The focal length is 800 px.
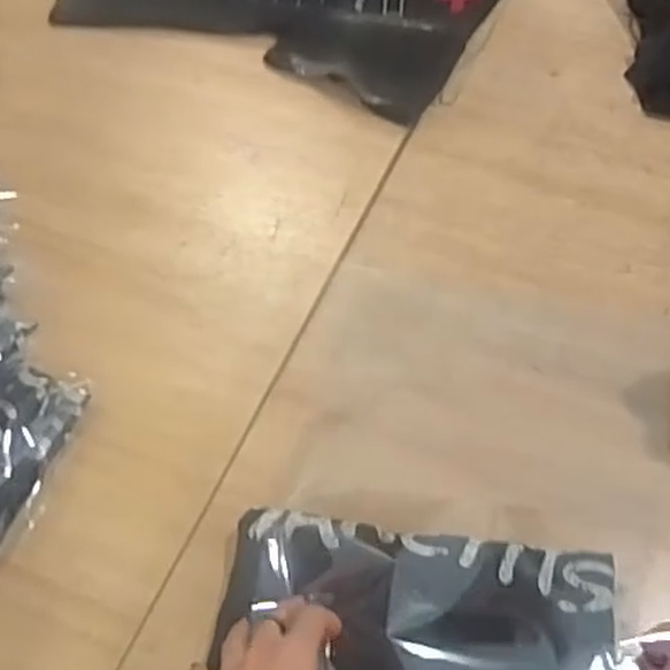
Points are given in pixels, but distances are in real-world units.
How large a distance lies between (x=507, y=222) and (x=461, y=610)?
376 millimetres

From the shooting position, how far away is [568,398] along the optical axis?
2.132 feet

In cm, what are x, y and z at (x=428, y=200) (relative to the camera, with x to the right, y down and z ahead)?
(9.3, -13.2, 78.1)

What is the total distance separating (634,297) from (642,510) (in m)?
0.207

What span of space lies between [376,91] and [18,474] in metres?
0.510

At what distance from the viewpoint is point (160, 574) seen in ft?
1.970

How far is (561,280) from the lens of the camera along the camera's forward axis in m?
0.715

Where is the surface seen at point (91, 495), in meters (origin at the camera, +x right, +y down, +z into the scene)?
(-0.183, 0.123, 0.636)

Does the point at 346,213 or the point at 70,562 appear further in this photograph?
the point at 346,213

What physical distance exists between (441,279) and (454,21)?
36.5 cm

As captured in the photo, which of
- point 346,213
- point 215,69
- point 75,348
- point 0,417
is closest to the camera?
point 0,417

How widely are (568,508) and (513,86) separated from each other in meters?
0.483

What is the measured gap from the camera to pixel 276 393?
27.00 inches

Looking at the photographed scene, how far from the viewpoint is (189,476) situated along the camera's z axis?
0.645 metres

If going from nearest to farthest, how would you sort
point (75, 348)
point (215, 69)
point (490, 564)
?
point (490, 564) → point (75, 348) → point (215, 69)

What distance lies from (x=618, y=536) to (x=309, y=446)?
254 mm

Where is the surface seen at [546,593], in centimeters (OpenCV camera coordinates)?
(15.0, 18.3, 55.5)

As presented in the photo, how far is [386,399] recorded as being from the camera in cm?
67.7

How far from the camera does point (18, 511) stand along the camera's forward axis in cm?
62.8

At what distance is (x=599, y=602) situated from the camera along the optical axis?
0.548m

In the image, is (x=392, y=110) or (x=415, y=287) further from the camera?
(x=392, y=110)

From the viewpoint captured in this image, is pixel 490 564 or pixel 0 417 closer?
pixel 490 564

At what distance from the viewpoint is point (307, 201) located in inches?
31.29
